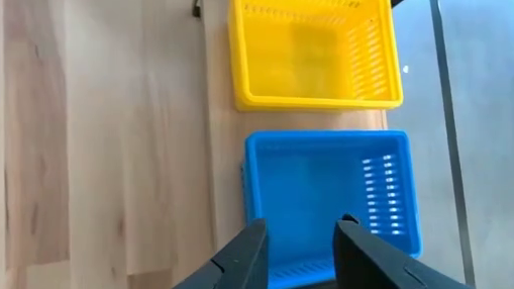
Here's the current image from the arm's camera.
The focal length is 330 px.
| range to the blue basket at pixel <326, 198> from gripper tips | 25 cm. |
